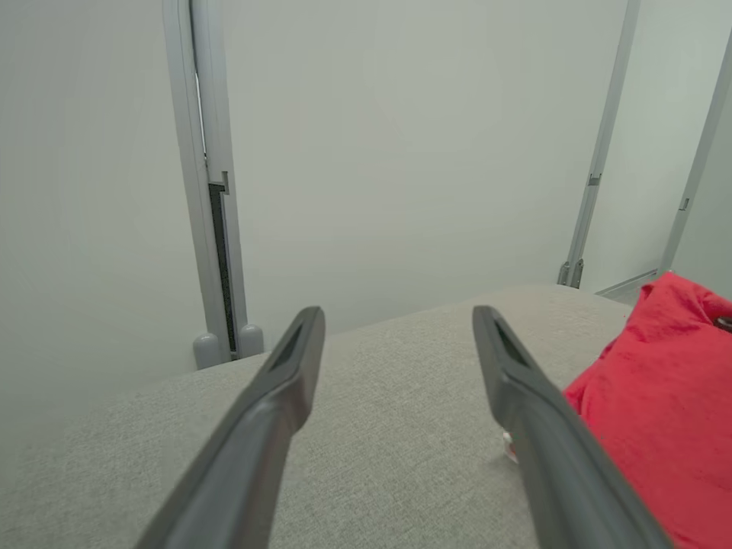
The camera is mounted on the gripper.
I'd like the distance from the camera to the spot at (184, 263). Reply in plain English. The camera is separated from the spot at (184, 263) by 60.3 cm.
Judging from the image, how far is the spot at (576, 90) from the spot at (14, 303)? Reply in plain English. The segment joining the spot at (576, 90) and the spot at (14, 303) has a length of 117.2 cm.
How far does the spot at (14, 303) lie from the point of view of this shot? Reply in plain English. The camera is separated from the spot at (14, 303) by 51.1 cm.
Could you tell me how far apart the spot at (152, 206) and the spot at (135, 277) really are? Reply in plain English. Measured in 3D, the distance from the spot at (152, 206) to the spot at (135, 277) is 10.7 cm.
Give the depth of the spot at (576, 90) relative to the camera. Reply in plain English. The camera is separated from the spot at (576, 90) by 90.4 cm.
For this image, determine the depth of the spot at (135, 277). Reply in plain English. Along the camera's viewing axis, the spot at (135, 277) is 57.4 cm out.
